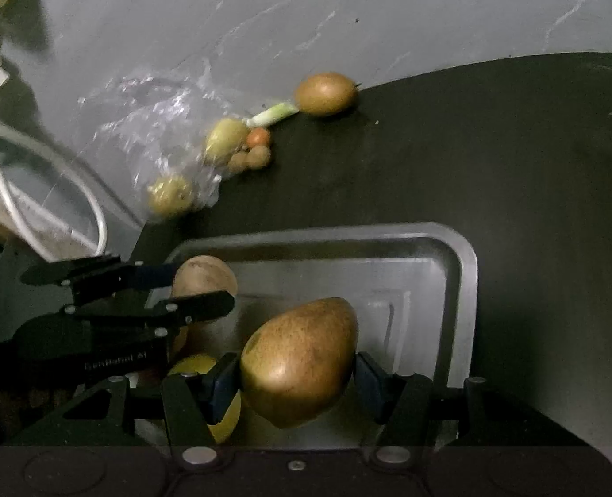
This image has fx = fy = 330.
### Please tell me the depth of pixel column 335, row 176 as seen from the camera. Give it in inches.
Depth: 12.3 inches.

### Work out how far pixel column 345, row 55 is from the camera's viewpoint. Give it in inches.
Estimated at 13.5 inches.

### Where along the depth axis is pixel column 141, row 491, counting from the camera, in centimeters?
Roughly 3.8 centimeters from the viewpoint.

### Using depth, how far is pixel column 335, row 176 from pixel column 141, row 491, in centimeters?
They're about 30.0 centimeters apart.

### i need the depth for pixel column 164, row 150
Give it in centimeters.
About 35.8 centimeters from the camera.

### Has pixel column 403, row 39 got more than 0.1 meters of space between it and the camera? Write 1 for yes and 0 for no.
1

